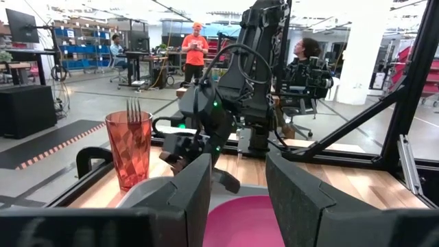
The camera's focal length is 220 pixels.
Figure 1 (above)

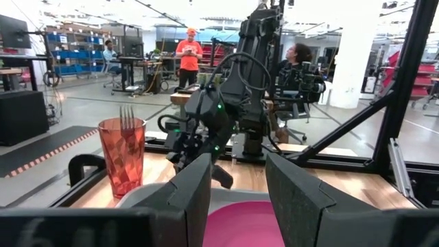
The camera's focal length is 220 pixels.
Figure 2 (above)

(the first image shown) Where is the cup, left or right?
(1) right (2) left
(2) left
